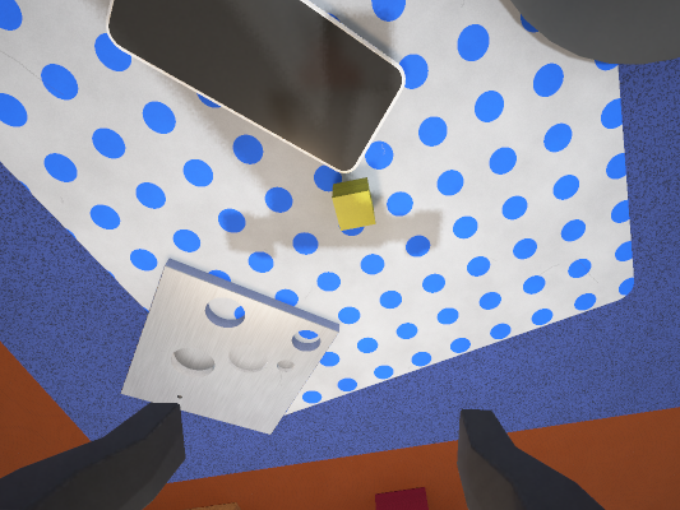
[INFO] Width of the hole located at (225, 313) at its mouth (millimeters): 29
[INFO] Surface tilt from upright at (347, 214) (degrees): 90
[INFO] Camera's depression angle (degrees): 60
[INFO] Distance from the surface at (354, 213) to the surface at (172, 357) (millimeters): 201
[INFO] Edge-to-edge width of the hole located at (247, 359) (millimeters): 31
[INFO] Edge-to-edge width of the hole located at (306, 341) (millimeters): 23
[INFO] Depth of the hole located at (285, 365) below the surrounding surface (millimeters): 4
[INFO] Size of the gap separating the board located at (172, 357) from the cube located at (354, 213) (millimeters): 86
